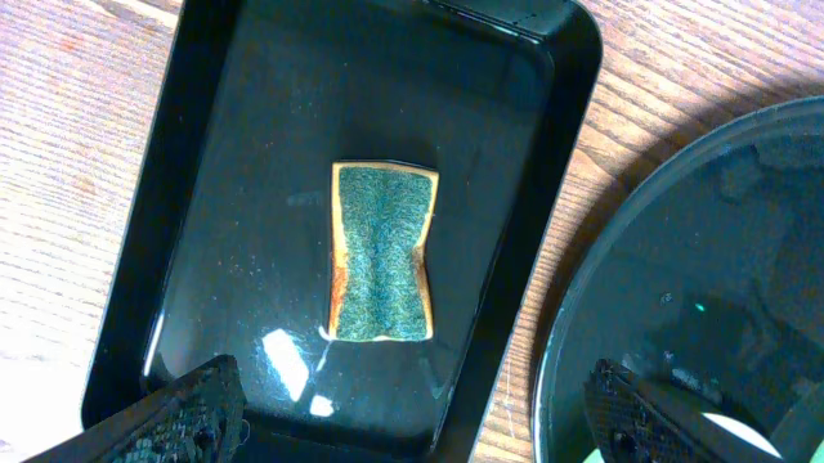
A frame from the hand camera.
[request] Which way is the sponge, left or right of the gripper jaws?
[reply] left
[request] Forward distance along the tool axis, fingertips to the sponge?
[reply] 0.121m
